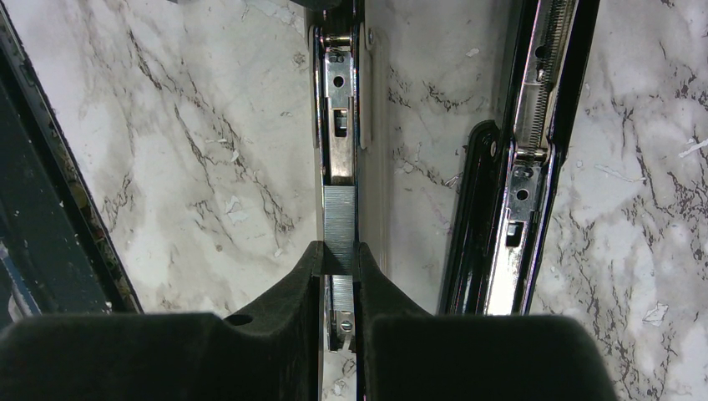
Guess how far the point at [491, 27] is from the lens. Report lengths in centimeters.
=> ~14.4 cm
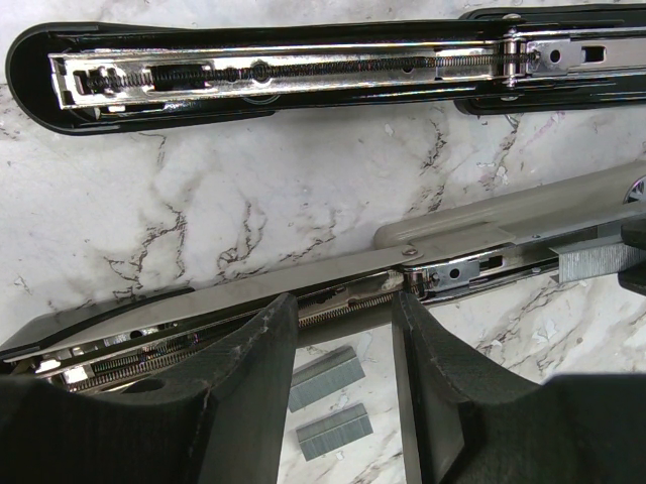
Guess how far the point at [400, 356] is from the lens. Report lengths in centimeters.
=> ~12.7 cm
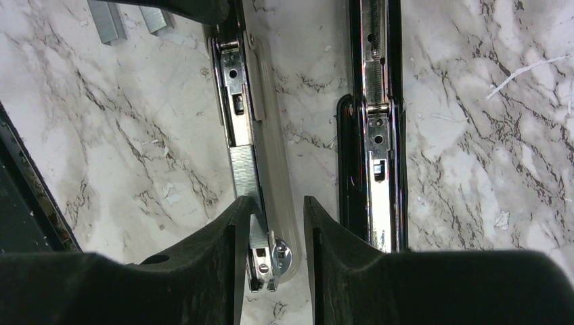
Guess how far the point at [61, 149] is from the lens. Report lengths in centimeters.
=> ~20.4 cm
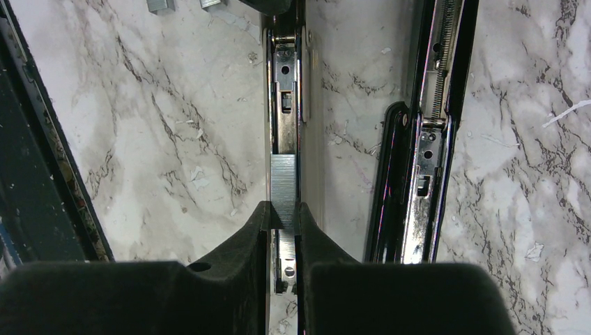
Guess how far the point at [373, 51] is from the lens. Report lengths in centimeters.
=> ~16.5 cm
